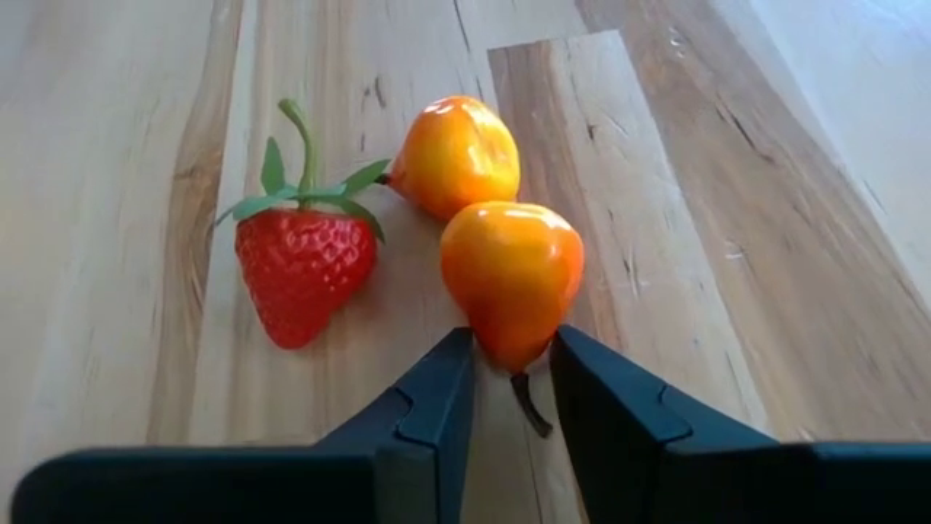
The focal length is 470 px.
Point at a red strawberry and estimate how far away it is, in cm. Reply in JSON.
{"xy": [306, 270], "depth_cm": 9.9}
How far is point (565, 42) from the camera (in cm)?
14.9
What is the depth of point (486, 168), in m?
0.11
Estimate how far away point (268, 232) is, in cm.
9.9
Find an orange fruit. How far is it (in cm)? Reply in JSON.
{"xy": [456, 153], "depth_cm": 10.7}
